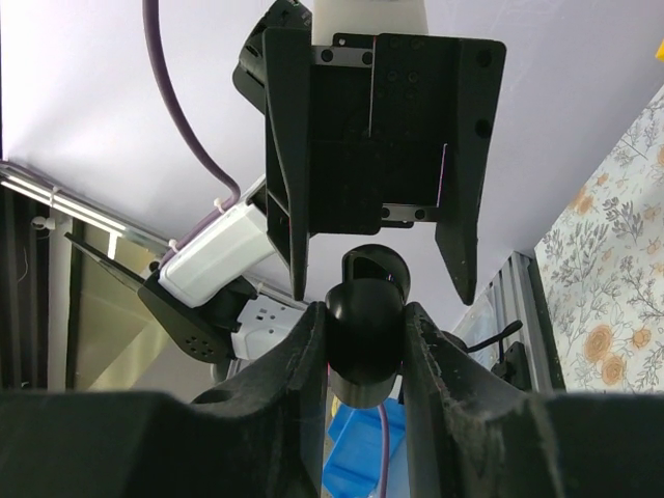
I'd like to know which is nearer the camera: the spot at pixel column 227, row 438 or the spot at pixel column 78, row 289. spot at pixel column 227, row 438
Which of the spot at pixel column 58, row 357 and the spot at pixel column 390, row 473 is the camera farther from? spot at pixel column 58, row 357
depth from camera for the spot at pixel column 431, row 448
Use centimeters. Number only. 6.9
